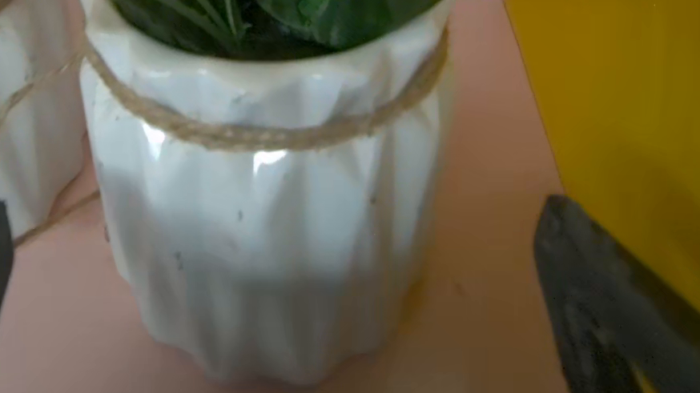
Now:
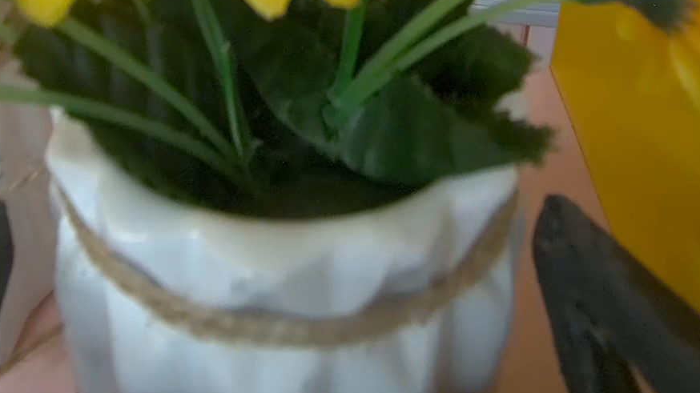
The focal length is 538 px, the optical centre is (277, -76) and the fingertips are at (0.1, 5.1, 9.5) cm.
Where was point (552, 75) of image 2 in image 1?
[502, 3]
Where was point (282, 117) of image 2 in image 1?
[267, 8]
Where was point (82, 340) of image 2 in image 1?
[115, 175]
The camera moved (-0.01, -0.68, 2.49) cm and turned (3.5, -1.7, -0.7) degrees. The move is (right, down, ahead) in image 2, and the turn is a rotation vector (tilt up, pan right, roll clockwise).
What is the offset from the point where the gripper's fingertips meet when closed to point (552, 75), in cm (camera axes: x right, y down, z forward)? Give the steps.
Match in image 1: (502, 3)
Lens distortion: small, but non-square pixels can throw off triangulation
Depth ~ 22.4 cm
Right of the camera ~ 11.5 cm
Down from the camera ~ 5.9 cm
Offset = (right, down, depth) - fingertips = (11.5, 5.9, 22.4) - (0.1, 5.1, 9.5) = (11.4, 0.8, 12.9) cm
Between the fingers? no
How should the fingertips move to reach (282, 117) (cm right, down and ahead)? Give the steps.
Match in image 1: (267, 8)
Lens distortion: small
Without the rotation = (267, 8) rotated by (-3.5, 1.7, 0.7) degrees = (282, 42)
Disparity in y = 42 - 117 = -75 px
Pixels from centre = 42 - (-76) = 118 px
Depth = (focal length * move down - pixels from centre * move ahead) / disparity = (538 * (-0.68) - 118 * 2.49) / (-75) = (-365.84 - 293.82) / (-75) = -659.66 / (-75) = 8.8 cm
Right of the camera ~ 0.1 cm
Down from the camera ~ 3.0 cm
Offset = (right, down, depth) - fingertips = (0.1, 3.0, 8.8) - (0.1, 5.1, 9.5) = (0.0, -2.1, -0.7) cm
Between the fingers? no
